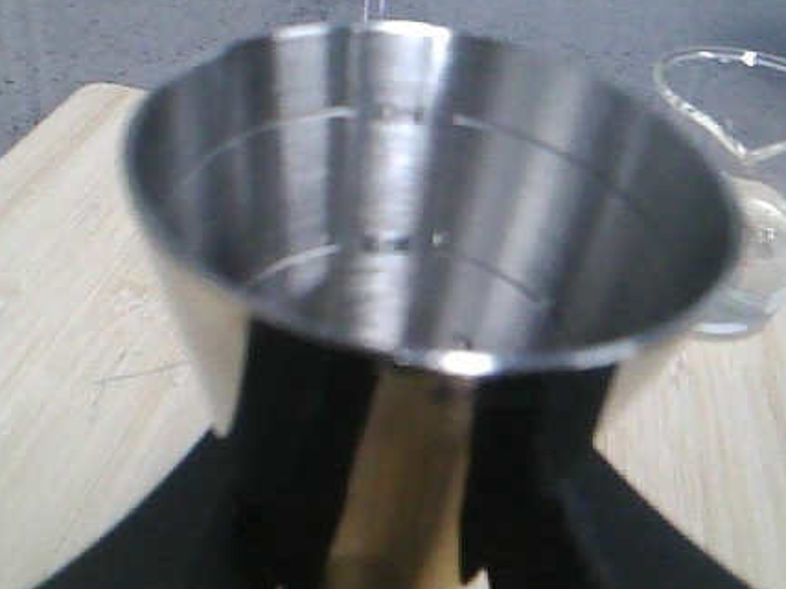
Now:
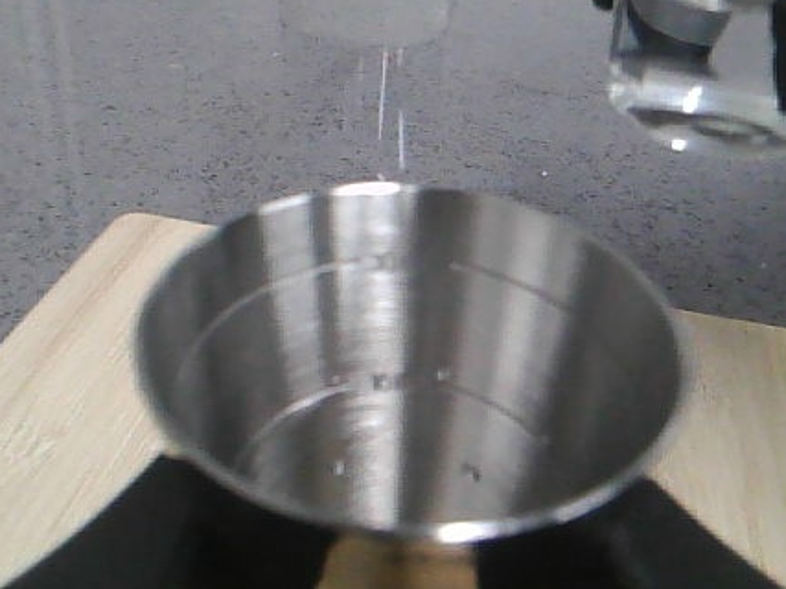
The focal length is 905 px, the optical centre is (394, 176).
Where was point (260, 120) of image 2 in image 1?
[239, 9]
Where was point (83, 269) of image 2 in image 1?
[44, 135]
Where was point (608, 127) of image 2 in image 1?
[607, 27]
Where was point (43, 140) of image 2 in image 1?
[3, 20]
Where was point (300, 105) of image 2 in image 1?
out of view
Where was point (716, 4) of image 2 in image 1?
moved
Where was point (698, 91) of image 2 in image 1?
moved
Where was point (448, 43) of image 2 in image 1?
out of view
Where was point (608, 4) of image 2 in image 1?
moved
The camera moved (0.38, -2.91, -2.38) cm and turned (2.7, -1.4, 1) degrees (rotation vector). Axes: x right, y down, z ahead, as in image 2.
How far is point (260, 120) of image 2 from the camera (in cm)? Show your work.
Match in image 1: (239, 9)
Lens distortion: small
With the camera's turn undone = (239, 9) rotated by (-2.7, 1.4, -1) degrees = (260, 56)
Disparity in y = 56 - 120 = -64 px
Pixels from centre = 56 - 176 = -120 px
Depth = (focal length × move down - pixels from centre × move ahead) / disparity = (905 × (-2.91) - (-120) × (-2.38)) / (-64) = (-2633.55 - 285.6) / (-64) = -2919.15 / (-64) = 45.6 cm
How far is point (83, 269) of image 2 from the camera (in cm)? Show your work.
Match in image 1: (44, 135)
Lens distortion: small
With the camera's turn undone = (44, 135) rotated by (-2.7, 1.4, -1) degrees = (69, 184)
Disparity in y = 184 - 269 = -85 px
Pixels from centre = 184 - 176 = 8 px
Depth = (focal length × move down - pixels from centre × move ahead) / disparity = (905 × (-2.91) - 8 × (-2.38)) / (-85) = (-2633.55 - (-19.04)) / (-85) = -2614.51 / (-85) = 30.8 cm
